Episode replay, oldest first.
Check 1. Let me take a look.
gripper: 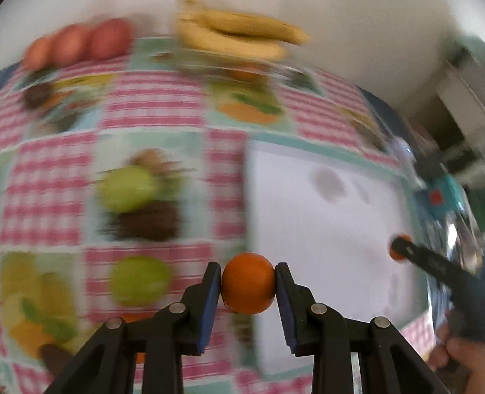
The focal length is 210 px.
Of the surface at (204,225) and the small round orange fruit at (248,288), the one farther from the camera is the surface at (204,225).
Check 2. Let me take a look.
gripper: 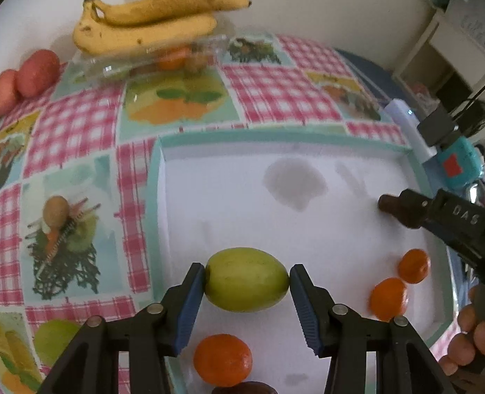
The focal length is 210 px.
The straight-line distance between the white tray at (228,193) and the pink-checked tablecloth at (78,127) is 175 mm.
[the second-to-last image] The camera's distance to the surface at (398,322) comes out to 205 mm.
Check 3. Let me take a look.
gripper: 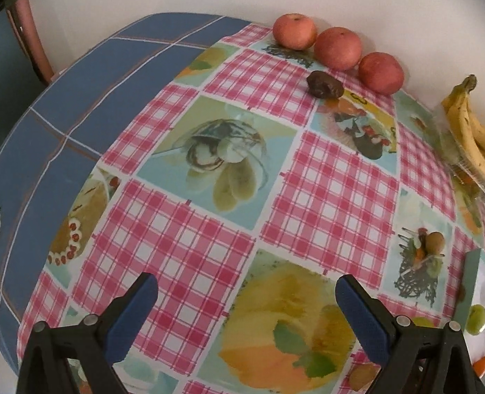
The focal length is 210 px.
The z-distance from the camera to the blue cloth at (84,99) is 216 mm.
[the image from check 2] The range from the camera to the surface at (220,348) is 100 mm.
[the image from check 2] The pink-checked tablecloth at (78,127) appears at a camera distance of 166 mm.
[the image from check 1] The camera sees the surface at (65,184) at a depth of 159 mm.
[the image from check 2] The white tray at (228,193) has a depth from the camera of 165 mm.
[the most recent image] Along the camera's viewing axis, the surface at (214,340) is 129 mm out.
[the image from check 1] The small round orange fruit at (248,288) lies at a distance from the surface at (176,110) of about 209 mm.
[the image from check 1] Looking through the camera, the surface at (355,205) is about 257 mm away.
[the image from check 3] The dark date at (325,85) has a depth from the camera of 201 mm.
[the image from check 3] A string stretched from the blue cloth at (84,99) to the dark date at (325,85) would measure 310 mm.
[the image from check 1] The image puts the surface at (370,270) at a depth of 226 mm.
